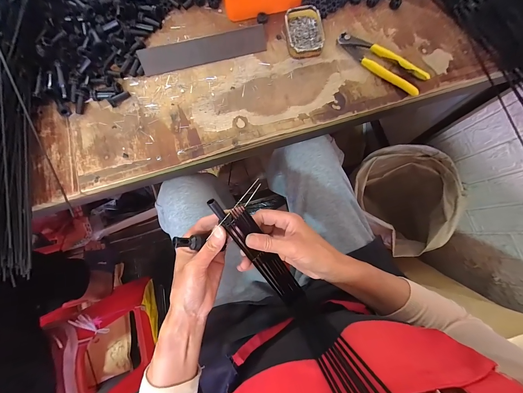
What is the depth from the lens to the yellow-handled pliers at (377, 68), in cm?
37.8
